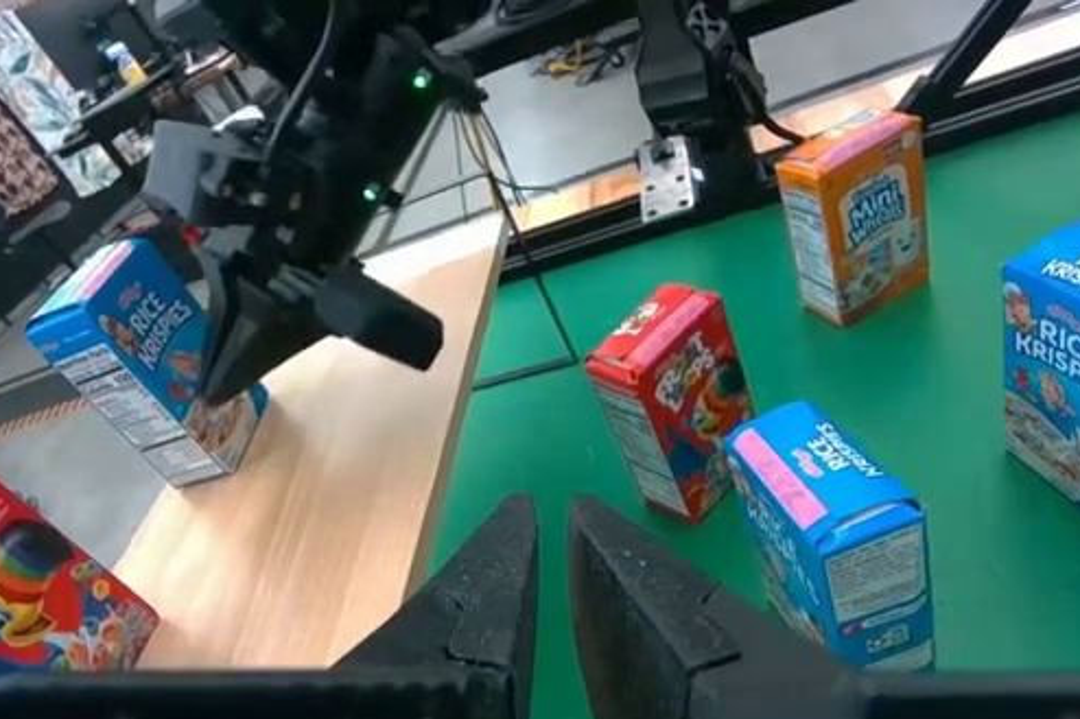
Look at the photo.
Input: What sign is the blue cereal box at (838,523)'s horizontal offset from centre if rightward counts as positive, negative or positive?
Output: positive
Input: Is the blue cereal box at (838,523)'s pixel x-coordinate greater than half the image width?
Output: yes
